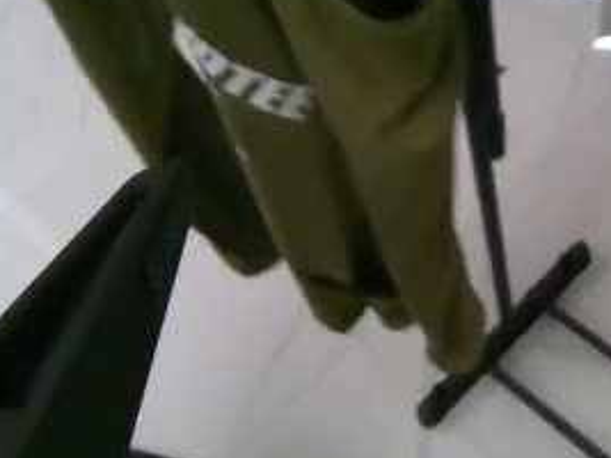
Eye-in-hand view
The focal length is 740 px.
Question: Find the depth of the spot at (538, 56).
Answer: 1525 mm

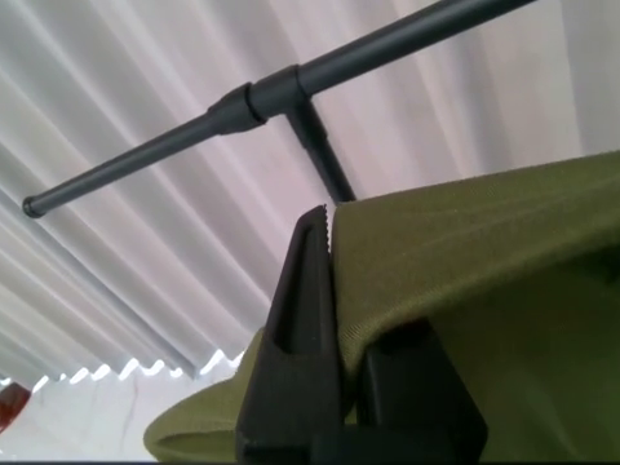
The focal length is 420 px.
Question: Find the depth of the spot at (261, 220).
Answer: 1364 mm

